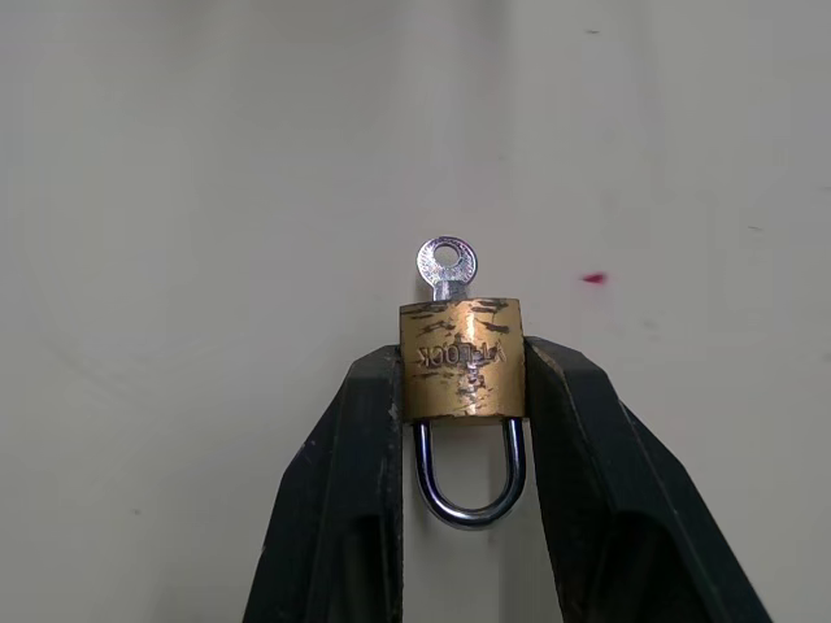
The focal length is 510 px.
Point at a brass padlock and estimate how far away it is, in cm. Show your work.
Position in the image: (462, 347)
Endpoints: (457, 240), (470, 529)
Apparent size = √((470 - 457)² + (529 - 240)²) = 289 px
Physical size ≈ 5.7 cm
Distance = focal length × physical size / apparent size = 510 × 5.7 / 289 = 10.1 cm
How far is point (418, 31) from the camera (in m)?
0.137
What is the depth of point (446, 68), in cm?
13.5
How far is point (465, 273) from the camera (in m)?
0.107
